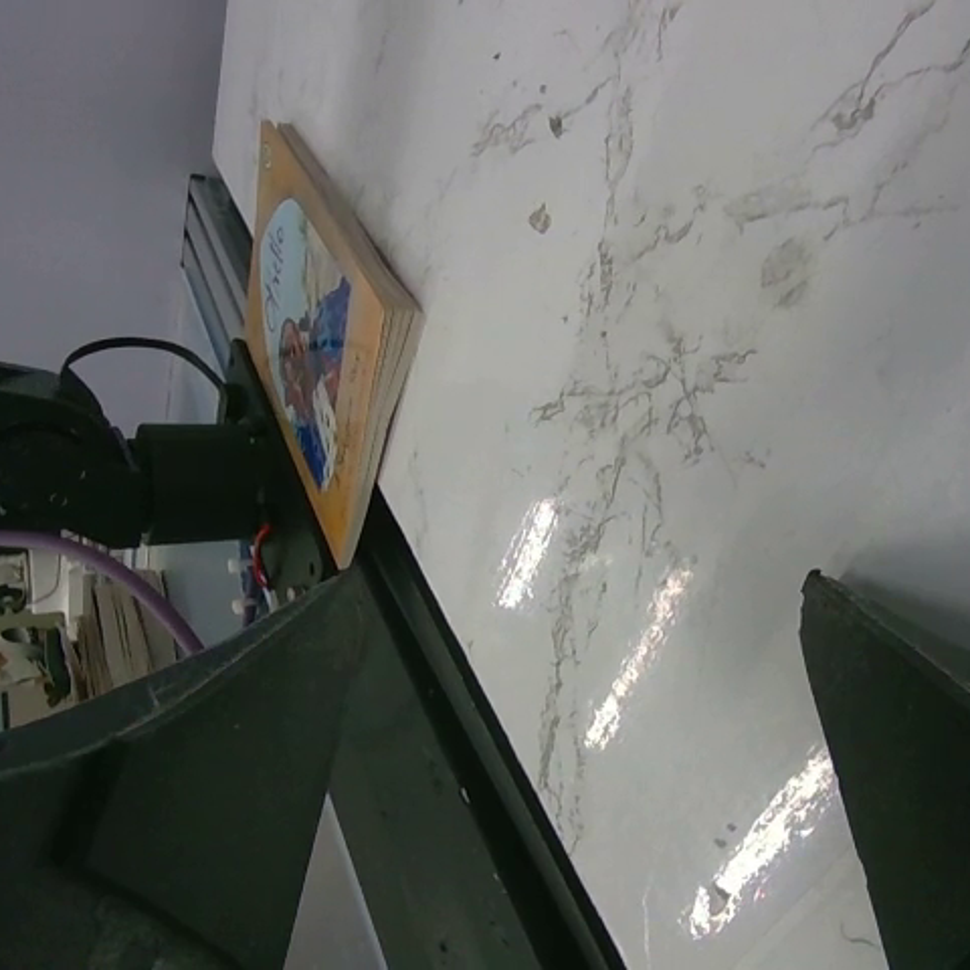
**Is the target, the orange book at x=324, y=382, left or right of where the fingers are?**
Looks like left.

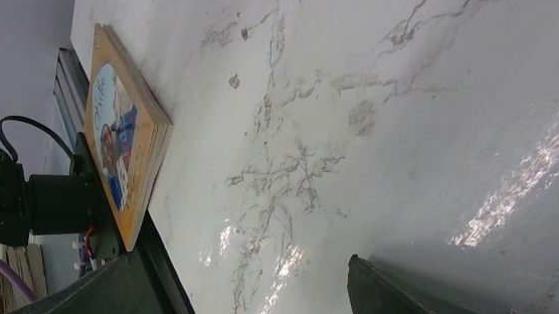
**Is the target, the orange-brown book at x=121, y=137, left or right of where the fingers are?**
Looks like left.

